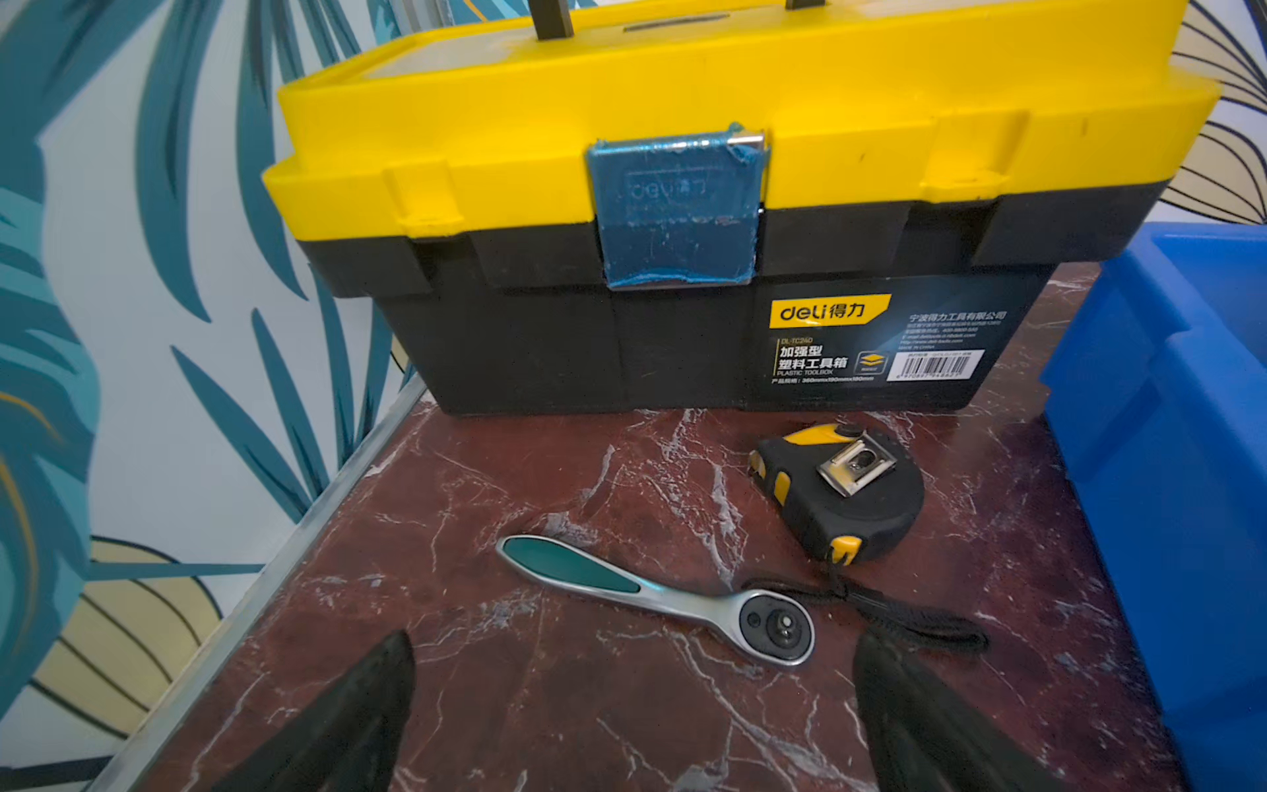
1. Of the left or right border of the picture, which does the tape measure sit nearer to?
right
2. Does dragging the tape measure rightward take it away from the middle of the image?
yes
